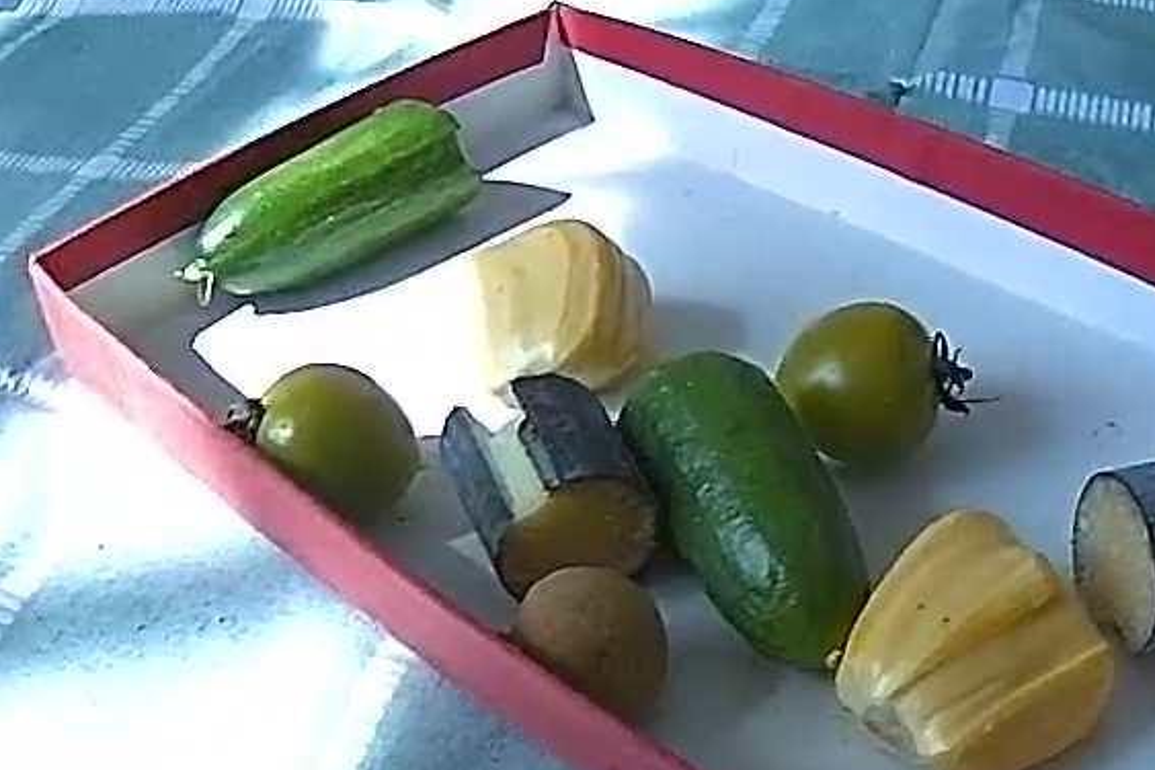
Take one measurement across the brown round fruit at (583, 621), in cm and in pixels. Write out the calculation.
Actual size ~ 2.8 cm
Opposite edges: (534, 587), (666, 678)
Size in pixels = sqrt((666 - 534)**2 + (678 - 587)**2) = 160 px
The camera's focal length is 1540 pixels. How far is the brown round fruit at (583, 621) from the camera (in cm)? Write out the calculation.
Distance = focal length * actual size / size in pixels = 1540 * 2.8 / 160 = 26.9 cm
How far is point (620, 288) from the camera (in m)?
0.34
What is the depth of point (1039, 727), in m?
0.27
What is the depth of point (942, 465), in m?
0.34
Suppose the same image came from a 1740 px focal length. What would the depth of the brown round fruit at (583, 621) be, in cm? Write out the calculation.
Distance = focal length * actual size / size in pixels = 1740 * 2.8 / 160 = 30.4 cm
